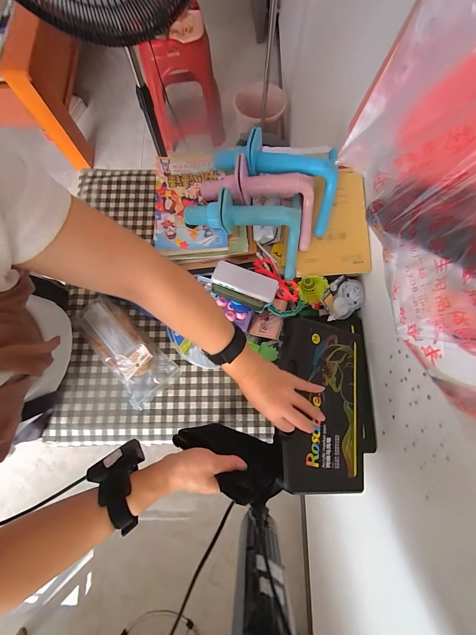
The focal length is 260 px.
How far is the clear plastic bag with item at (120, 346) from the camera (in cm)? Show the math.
Edge pixels: (86, 306), (160, 393)
Physical span ≈ 24.0 cm
Span in pixels = √((160 - 86)² + (393 - 306)²) = 114 px
Distance from the camera = focal length × physical span / span in pixels = 260 × 24.0 / 114 = 54.7 cm
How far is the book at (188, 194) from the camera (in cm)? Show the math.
Edge pixels: (169, 158), (169, 255)
Physical span ≈ 19.8 cm
Span in pixels = 255 - 158 = 97 px
Distance from the camera = focal length × physical span / span in pixels = 260 × 19.8 / 97 = 53.1 cm
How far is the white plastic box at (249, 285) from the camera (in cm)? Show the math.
Edge pixels: (214, 271), (276, 294)
Physical span ≈ 13.1 cm
Span in pixels = √((276 - 214)² + (294 - 271)²) = 66 px
Distance from the camera = focal length × physical span / span in pixels = 260 × 13.1 / 66 = 51.6 cm
